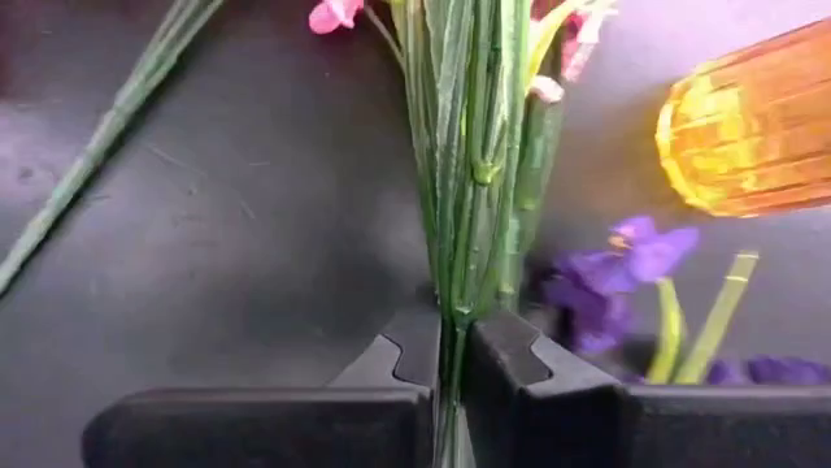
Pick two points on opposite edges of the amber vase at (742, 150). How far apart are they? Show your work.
Actual span ≈ 6.3 cm
Endpoints: (742, 48), (742, 216)
Span in the image = 216 − 48 = 168 px
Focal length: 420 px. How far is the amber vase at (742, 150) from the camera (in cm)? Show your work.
Depth = focal length × actual span ÷ span in the image = 420 × 6.3 ÷ 168 = 15.8 cm
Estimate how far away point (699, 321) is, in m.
0.186
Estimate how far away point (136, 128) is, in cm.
15.2
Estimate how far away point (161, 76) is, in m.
0.154
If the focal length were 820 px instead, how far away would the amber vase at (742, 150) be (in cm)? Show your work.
Depth = focal length × actual span ÷ span in the image = 820 × 6.3 ÷ 168 = 30.8 cm
